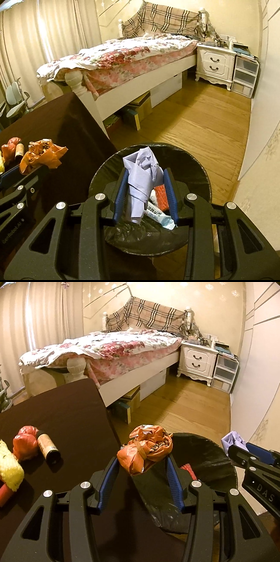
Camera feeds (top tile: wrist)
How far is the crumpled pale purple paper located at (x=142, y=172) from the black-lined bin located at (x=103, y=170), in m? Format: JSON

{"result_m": 0.234}

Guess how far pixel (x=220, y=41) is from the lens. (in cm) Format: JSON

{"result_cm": 117.2}

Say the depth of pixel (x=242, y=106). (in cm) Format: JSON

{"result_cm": 113.3}

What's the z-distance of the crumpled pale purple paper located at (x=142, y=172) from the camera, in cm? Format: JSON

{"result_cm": 11.1}

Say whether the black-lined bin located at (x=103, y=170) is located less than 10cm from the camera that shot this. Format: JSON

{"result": false}

